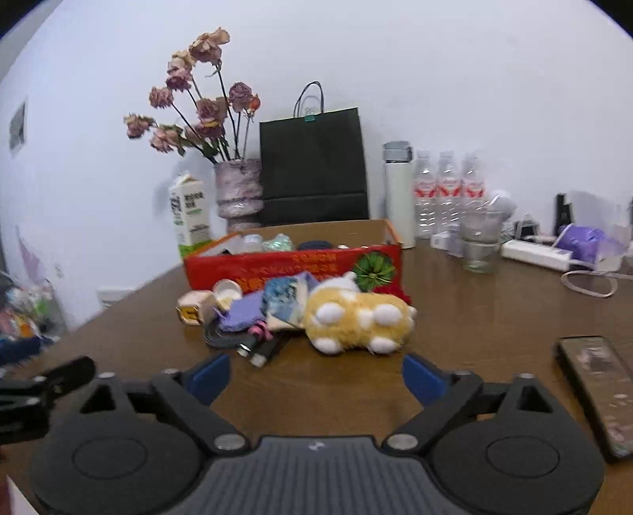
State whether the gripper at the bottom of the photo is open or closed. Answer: The gripper is open, with its two jaws spread well apart.
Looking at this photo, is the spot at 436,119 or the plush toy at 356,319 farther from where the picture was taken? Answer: spot at 436,119
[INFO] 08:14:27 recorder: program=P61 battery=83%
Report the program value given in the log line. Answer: The program value in the log line is P61.
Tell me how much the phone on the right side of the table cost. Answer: I can't tell what the phone cost from a photo.
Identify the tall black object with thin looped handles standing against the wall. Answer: It is a black paper shopping bag.
